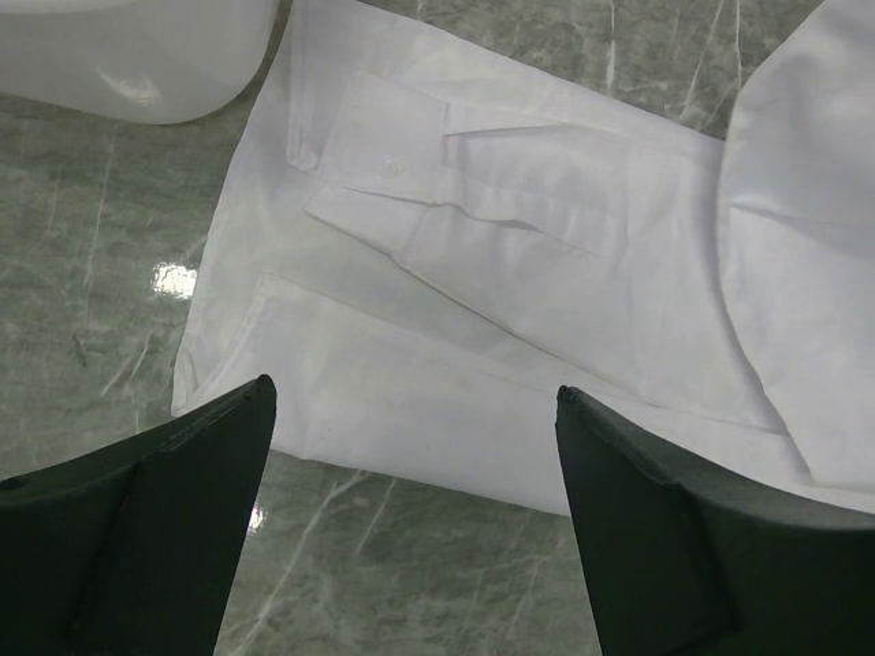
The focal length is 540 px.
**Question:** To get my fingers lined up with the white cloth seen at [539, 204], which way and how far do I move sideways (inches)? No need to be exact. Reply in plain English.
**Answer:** The horizontal offset in the image from the tool tip to the white cloth seen at [539, 204] is 3 inches to the right.

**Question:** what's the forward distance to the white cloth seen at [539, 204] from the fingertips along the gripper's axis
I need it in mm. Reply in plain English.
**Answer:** Only counting the approach direction, the white cloth seen at [539, 204] is forward of the fingertip plane by 189 millimeters.

